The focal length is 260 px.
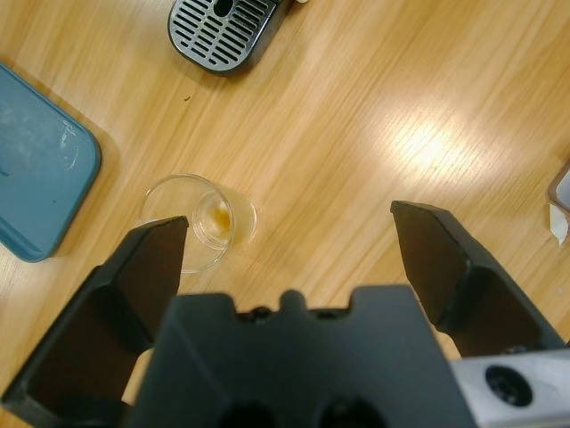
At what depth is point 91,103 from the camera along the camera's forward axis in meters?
0.274

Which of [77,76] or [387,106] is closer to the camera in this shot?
[387,106]

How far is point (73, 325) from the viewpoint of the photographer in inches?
2.43

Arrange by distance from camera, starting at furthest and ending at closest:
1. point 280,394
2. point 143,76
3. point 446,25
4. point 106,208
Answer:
point 106,208 → point 143,76 → point 446,25 → point 280,394

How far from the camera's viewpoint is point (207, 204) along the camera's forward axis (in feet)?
0.871

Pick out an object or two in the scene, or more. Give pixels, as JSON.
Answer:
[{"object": "glass", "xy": [199, 224]}]

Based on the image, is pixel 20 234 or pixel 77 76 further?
pixel 20 234

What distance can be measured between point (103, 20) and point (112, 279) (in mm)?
331

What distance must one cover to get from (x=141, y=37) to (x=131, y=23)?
0.018 meters

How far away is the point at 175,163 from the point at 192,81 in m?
0.081

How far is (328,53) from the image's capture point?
0.242 m

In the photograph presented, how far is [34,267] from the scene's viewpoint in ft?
1.001

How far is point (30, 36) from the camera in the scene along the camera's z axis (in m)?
0.274

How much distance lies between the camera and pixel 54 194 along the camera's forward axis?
0.949 ft

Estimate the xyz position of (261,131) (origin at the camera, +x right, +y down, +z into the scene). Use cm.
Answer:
(-2.9, -9.7, 25.8)

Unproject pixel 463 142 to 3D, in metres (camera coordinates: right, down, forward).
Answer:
(0.155, -0.080, 0.237)

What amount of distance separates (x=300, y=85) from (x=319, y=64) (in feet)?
0.080

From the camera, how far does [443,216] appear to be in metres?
0.088
